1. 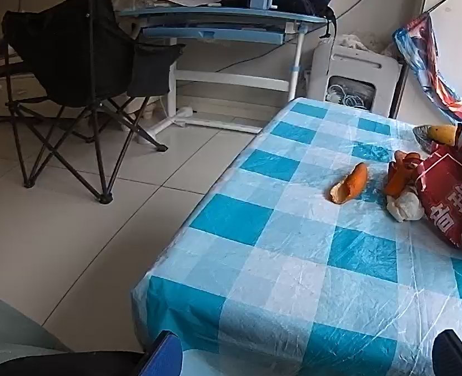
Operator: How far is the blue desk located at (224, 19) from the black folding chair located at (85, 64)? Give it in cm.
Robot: 55
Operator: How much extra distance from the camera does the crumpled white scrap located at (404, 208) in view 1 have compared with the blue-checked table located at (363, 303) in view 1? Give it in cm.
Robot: 9
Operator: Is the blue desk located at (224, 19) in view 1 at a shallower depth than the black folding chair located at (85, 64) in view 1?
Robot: No
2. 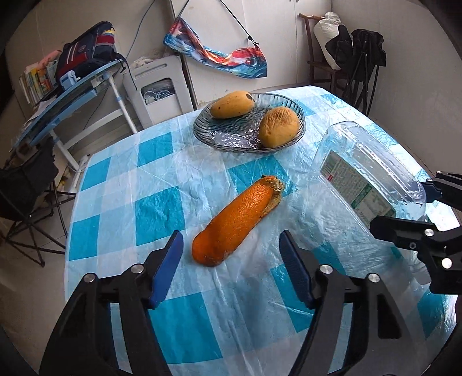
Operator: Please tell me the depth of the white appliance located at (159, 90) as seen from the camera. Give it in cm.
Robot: 90
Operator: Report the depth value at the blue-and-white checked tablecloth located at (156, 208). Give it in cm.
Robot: 17
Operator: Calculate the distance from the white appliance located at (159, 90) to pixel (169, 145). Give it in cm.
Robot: 92
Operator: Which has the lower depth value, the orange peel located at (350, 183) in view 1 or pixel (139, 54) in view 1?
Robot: orange peel located at (350, 183) in view 1
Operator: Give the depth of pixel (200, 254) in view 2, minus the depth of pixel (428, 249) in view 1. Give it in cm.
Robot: -13
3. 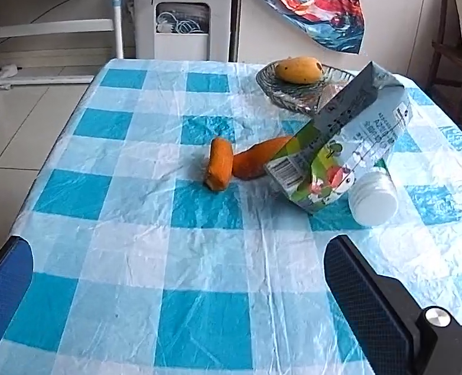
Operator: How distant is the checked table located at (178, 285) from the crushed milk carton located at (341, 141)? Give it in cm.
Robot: 16
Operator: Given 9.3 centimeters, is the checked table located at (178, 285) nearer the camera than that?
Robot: No
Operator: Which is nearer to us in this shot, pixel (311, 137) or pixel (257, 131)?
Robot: pixel (311, 137)
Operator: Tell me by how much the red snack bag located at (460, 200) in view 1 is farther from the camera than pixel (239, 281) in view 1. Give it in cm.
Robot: 5
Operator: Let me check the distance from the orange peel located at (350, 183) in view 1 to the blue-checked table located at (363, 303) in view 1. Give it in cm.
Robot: 14
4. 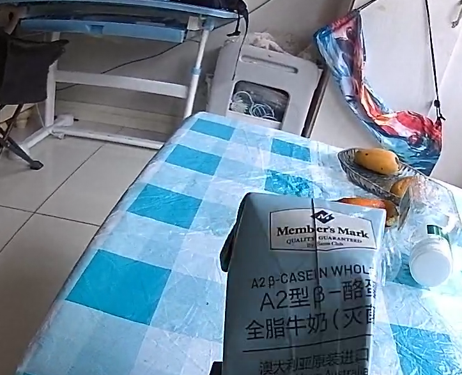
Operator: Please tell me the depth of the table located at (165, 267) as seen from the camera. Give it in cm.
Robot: 27
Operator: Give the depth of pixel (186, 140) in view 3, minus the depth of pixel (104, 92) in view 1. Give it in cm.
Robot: -61
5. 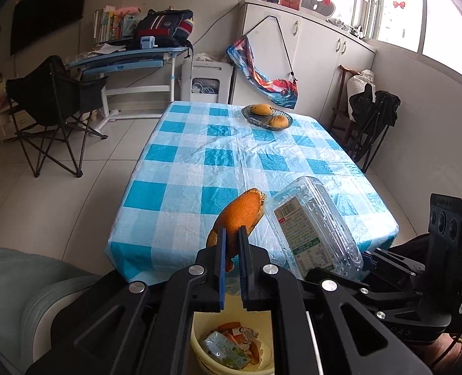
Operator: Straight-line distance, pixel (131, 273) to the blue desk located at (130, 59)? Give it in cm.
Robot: 122
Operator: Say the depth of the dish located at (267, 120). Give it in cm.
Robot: 52
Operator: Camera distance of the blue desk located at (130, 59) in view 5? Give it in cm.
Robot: 87
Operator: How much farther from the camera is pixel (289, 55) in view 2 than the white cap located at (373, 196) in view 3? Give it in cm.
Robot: 70
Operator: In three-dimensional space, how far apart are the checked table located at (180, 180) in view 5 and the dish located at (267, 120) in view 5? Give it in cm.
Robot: 35
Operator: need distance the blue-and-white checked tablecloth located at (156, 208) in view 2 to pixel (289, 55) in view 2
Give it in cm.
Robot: 135
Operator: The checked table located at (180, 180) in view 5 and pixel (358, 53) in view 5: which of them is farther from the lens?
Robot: pixel (358, 53) in view 5
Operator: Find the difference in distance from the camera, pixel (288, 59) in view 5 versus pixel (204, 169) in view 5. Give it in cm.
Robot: 81
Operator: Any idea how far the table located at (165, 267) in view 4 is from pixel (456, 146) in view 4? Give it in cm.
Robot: 148
